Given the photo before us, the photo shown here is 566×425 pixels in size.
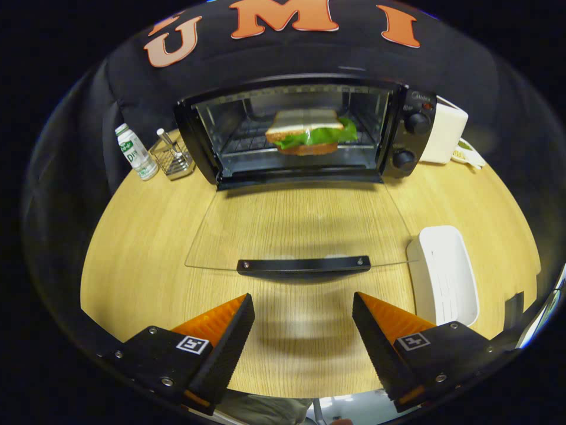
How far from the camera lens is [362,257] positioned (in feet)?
0.556

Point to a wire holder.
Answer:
(172, 156)

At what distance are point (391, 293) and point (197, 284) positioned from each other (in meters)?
0.246

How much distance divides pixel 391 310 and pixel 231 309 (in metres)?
0.110

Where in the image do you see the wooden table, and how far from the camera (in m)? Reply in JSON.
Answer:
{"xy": [140, 247], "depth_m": 0.275}

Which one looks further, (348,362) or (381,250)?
(381,250)

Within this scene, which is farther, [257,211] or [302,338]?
[257,211]

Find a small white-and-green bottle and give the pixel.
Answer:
(136, 152)

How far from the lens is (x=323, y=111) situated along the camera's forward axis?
0.841ft

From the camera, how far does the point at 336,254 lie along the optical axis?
22.7 cm

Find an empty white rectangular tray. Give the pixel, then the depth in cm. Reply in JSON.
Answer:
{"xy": [444, 275], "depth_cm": 14.5}

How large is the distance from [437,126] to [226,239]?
42.7 centimetres

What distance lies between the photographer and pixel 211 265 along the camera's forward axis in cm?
23.9

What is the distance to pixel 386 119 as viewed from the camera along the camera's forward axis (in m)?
0.191

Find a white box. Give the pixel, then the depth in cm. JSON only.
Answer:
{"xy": [446, 134], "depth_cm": 23.6}

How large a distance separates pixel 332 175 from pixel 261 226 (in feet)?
0.450

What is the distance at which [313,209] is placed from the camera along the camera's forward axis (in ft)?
0.913

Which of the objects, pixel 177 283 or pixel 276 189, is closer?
pixel 177 283

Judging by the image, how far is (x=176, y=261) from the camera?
0.816 feet

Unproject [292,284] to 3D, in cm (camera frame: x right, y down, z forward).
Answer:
(1.0, 9.6, 21.1)

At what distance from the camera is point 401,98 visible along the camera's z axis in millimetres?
151

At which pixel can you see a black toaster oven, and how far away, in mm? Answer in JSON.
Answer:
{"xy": [414, 141], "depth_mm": 196}

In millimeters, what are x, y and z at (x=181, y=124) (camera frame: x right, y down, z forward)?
(-132, -130, 199)
